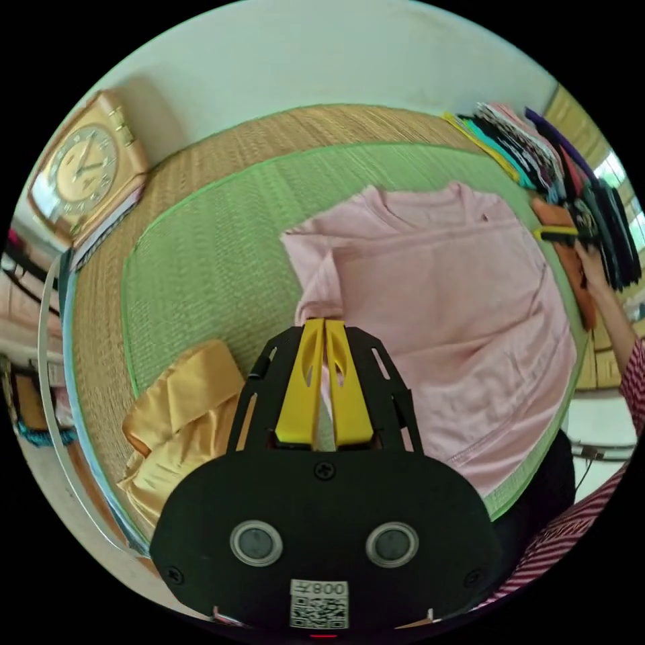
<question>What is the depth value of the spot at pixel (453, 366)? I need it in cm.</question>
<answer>19.7</answer>
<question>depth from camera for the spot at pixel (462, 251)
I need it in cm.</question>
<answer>23.3</answer>
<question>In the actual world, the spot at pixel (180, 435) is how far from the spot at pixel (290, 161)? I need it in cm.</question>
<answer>41.8</answer>
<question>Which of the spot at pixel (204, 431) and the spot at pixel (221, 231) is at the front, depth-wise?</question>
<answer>spot at pixel (204, 431)</answer>
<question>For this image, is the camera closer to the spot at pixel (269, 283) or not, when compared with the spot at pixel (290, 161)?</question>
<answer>Yes</answer>
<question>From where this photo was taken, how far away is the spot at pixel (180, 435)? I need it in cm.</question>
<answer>12.5</answer>
